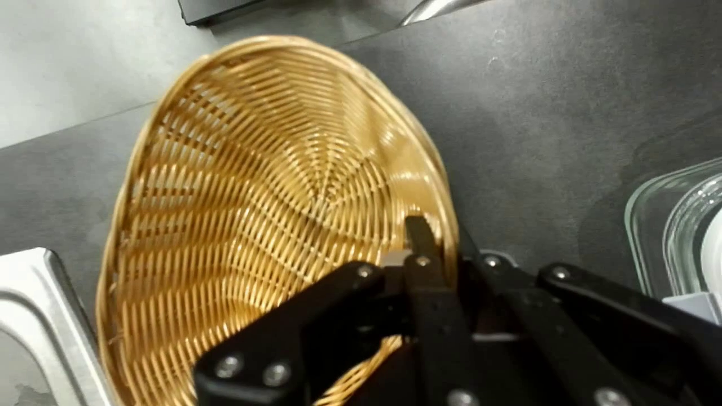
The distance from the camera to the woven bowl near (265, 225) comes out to 22.2 centimeters.
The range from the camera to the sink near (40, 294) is 25.5 centimeters.
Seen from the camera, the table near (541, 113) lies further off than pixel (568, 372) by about 14.1 centimeters.
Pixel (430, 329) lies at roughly 9.0 centimeters from the camera.
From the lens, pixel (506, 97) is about 21.7 centimeters away.
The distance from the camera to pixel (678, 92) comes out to 21.1 centimeters.
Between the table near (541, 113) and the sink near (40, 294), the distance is 31.2 centimeters.
